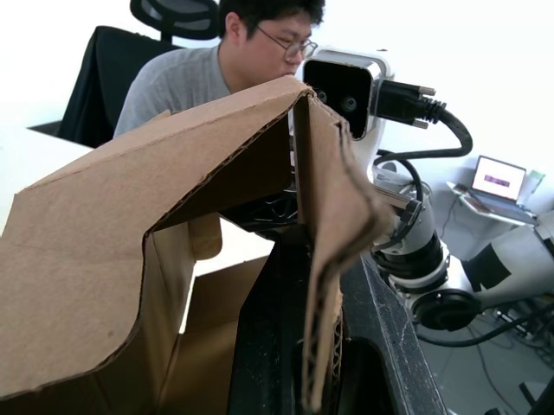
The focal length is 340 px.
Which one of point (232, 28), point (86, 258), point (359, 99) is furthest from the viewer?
point (232, 28)

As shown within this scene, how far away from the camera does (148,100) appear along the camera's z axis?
2.641 feet

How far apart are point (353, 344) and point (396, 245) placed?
0.258m

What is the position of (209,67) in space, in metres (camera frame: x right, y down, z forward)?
(-0.162, -0.331, 0.809)

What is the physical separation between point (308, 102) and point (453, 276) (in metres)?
0.342

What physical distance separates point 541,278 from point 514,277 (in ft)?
0.068

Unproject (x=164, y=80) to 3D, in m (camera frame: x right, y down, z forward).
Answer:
(-0.265, -0.297, 0.800)

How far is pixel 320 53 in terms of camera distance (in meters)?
0.184

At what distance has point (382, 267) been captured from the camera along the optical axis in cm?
33.2

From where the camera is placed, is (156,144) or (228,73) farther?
(228,73)

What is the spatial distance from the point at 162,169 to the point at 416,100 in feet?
0.488

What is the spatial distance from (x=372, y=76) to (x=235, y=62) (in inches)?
27.44

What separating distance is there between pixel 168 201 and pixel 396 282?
1.049 feet

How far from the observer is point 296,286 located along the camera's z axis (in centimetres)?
6.7

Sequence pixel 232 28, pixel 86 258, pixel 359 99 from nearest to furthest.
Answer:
pixel 86 258 < pixel 359 99 < pixel 232 28

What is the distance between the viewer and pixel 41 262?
6.0 cm

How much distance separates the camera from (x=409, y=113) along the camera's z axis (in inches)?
6.83

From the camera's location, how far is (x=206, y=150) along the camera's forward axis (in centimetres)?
6.2

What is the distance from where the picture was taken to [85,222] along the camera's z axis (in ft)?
0.200

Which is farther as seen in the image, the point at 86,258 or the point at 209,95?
the point at 209,95

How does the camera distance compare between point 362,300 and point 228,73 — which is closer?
point 362,300

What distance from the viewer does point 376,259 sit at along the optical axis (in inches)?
12.87

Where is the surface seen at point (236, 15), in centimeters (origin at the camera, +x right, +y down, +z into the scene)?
(-8.9, -42.2, 74.5)
